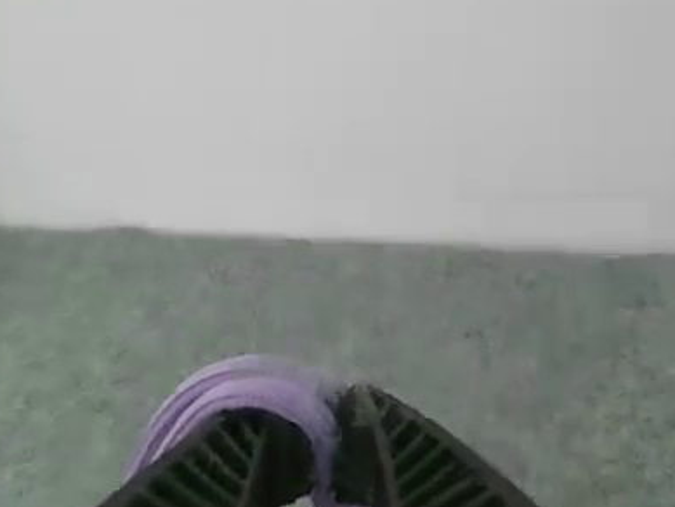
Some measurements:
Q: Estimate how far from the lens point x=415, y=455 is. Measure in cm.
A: Around 10.8cm
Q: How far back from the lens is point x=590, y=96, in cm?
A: Around 47.0cm
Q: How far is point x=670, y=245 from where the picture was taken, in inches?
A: Around 20.5in
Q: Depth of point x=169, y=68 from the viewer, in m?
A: Around 0.534m
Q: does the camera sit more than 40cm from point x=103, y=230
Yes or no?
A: Yes
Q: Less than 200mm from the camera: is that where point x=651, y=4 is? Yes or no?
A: No
